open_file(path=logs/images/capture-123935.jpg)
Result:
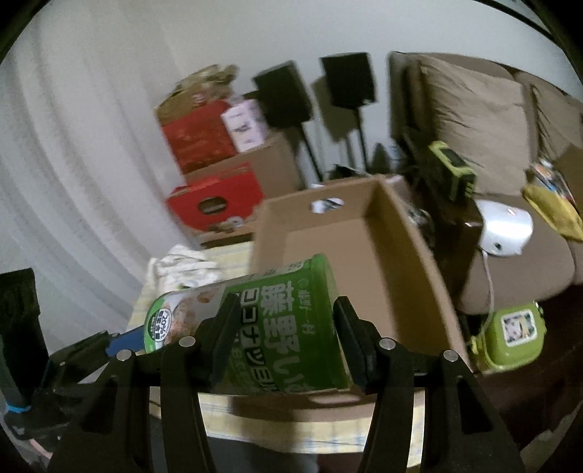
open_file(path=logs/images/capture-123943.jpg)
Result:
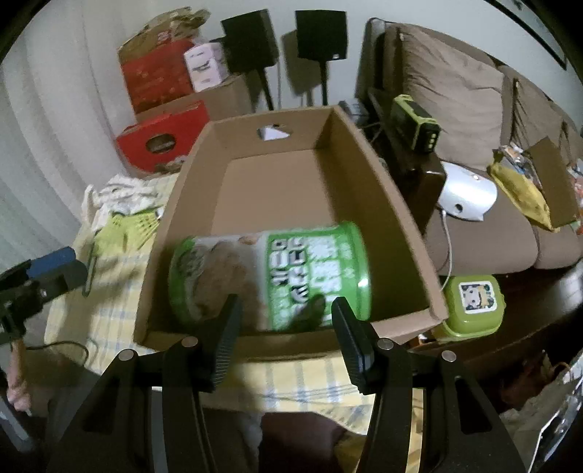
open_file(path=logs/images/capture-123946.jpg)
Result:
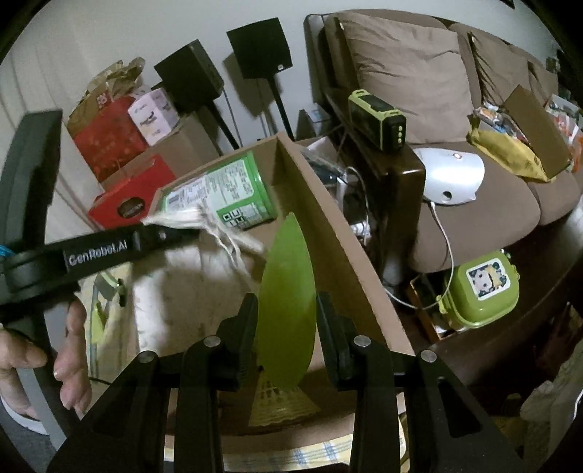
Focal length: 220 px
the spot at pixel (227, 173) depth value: 265 millimeters
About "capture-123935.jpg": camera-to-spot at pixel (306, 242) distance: 434 millimeters
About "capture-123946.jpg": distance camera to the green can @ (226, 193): 262 millimeters
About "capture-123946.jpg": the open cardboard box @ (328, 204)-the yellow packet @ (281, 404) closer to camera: The yellow packet
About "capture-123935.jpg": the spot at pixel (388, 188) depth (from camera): 338 millimeters
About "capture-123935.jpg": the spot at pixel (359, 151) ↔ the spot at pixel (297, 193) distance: 795 millimeters
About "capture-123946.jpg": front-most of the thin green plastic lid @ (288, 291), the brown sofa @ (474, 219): The thin green plastic lid
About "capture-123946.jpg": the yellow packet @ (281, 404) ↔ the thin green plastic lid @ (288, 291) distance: 114 millimeters
